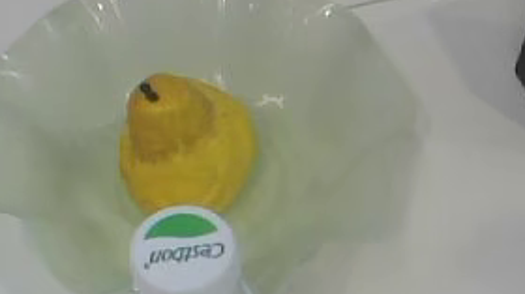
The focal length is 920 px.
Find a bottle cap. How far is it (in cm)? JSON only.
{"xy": [184, 261], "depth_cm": 26.3}
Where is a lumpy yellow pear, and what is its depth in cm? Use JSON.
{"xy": [190, 148], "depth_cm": 43.6}
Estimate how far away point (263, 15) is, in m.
0.508
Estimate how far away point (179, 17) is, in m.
0.511
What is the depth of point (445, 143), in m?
0.516
